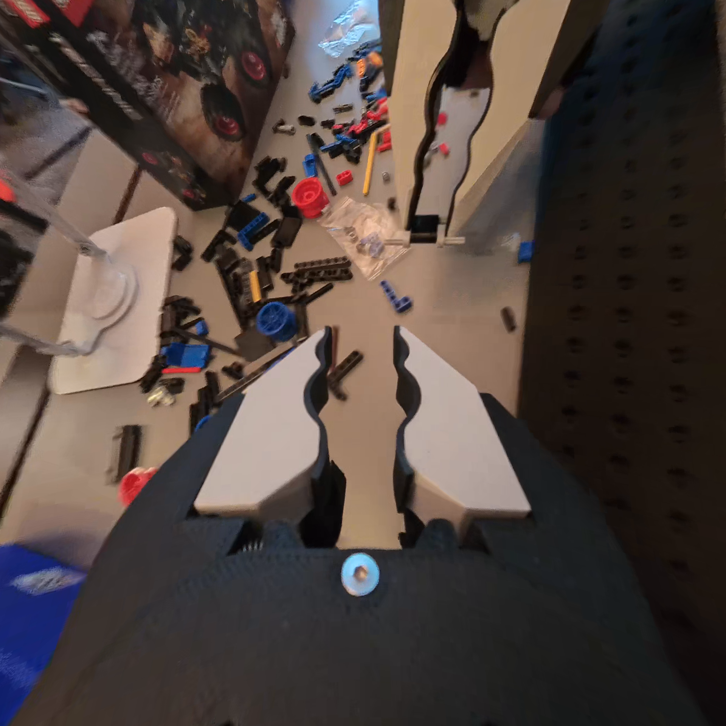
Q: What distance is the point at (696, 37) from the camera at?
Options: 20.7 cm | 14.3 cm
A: 20.7 cm
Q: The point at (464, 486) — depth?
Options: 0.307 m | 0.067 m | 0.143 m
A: 0.067 m
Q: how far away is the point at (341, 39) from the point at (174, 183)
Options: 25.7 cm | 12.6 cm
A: 25.7 cm
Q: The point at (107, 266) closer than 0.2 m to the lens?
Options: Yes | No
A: No
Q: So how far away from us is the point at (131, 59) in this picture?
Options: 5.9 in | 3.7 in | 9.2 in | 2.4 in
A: 9.2 in
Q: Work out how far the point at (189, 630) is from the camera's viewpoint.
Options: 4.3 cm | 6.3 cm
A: 4.3 cm
